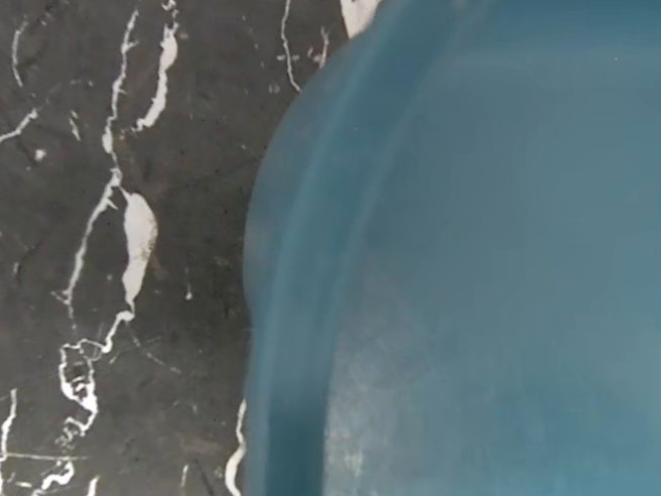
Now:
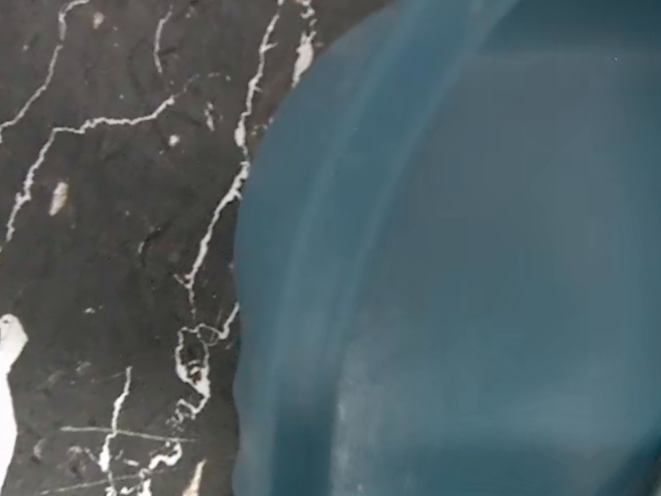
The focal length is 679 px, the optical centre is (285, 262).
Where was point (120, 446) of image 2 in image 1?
[11, 468]
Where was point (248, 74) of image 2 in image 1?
[111, 76]
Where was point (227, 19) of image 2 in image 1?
[85, 22]
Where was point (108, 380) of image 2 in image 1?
out of view
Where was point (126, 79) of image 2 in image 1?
out of view
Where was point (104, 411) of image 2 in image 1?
out of view
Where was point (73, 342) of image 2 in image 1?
out of view
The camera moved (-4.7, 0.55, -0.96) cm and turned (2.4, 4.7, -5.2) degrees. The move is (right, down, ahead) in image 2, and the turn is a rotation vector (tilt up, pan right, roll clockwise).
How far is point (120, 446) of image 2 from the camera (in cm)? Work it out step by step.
Same point in image 1: (11, 468)
Lens distortion: small, but non-square pixels can throw off triangulation
Estimated depth ≈ 17.7 cm
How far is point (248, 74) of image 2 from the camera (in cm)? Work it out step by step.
Same point in image 1: (111, 76)
Lens distortion: small, but non-square pixels can throw off triangulation
Estimated depth ≈ 18.8 cm
